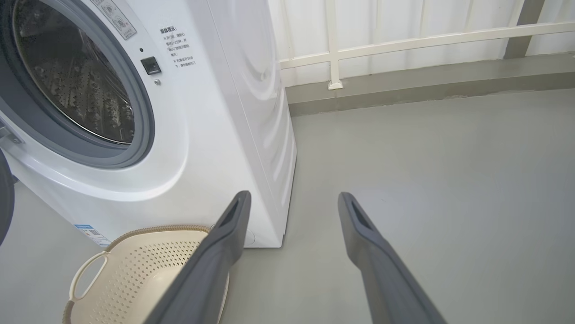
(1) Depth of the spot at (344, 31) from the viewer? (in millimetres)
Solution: Looks like 1003 millimetres.
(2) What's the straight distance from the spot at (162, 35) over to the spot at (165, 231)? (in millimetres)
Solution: ~416 millimetres
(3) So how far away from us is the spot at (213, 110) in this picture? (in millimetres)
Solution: Maybe 318 millimetres.
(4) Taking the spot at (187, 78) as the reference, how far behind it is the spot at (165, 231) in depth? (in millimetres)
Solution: Around 213 millimetres, I think.
